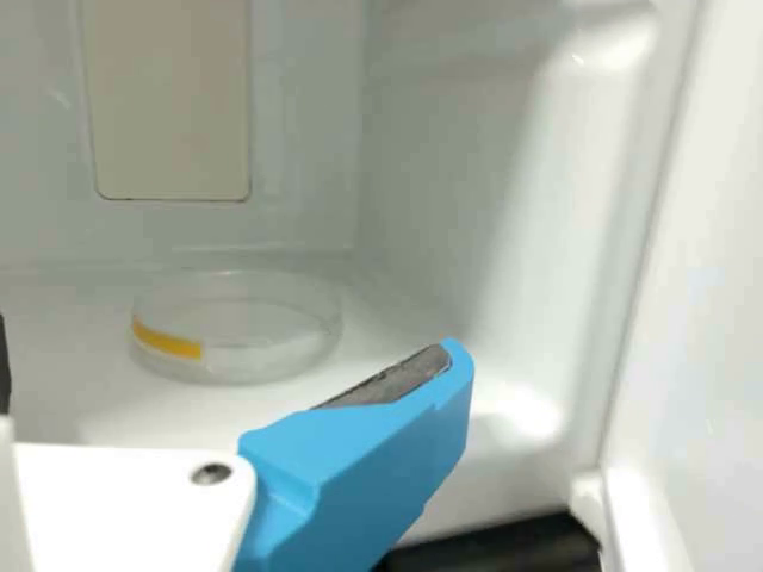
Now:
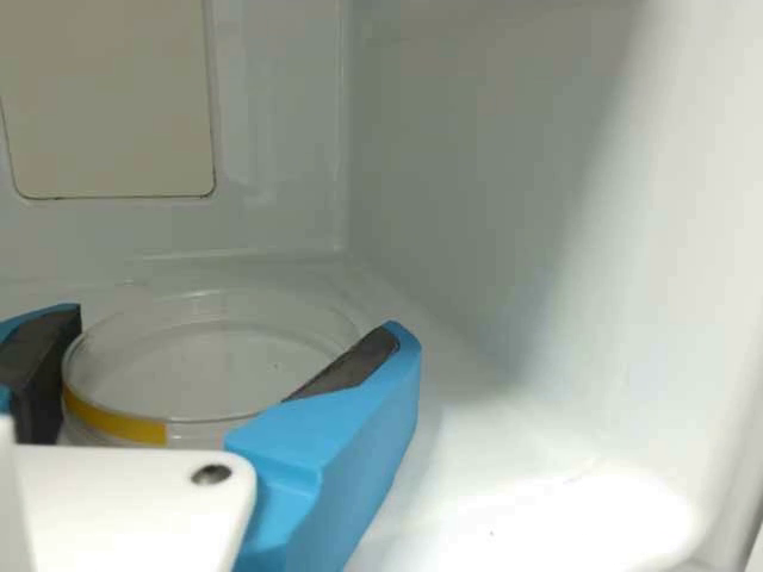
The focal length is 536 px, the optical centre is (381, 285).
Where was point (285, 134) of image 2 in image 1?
[307, 152]
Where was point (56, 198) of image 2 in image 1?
[127, 198]
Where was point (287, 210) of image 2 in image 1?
[307, 214]
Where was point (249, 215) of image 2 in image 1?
[276, 217]
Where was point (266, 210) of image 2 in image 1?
[290, 213]
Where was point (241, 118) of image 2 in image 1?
[273, 139]
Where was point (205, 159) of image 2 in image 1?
[243, 170]
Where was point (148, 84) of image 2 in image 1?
[202, 111]
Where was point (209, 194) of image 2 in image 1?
[245, 199]
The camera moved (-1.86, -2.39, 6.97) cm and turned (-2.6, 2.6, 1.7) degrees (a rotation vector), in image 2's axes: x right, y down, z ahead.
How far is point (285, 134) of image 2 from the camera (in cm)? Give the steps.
Same point in image 1: (307, 152)
Lens distortion: small
Without the rotation = (307, 152) rotated by (2.6, -2.6, -1.7) degrees = (277, 127)
Disparity in x = 277 - 285 = -8 px, too small to triangulate
Depth by eye ≈ 32.1 cm
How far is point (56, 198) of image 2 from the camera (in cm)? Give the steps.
Same point in image 1: (127, 198)
Lens distortion: small
Without the rotation = (127, 198) rotated by (2.6, -2.6, -1.7) degrees = (91, 179)
Disparity in x = 91 - 56 = 35 px
Pixels from centre = 91 - 381 = -290 px
Depth = (focal length · move right - pixels from centre · move ahead) / disparity = (536 · (-1.86) - (-290) · 6.97) / 35 = (-996.96 - (-2021.3)) / 35 = 1024.34 / 35 = 29.3 cm
